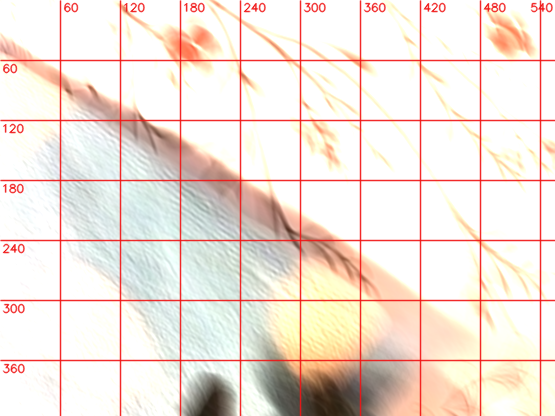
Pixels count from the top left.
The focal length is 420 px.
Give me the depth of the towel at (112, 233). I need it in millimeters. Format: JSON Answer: {"result_mm": 118}
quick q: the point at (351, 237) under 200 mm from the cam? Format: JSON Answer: {"result": true}
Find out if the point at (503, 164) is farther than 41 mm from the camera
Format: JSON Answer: {"result": true}
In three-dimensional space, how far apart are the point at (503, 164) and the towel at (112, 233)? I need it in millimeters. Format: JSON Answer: {"result_mm": 111}
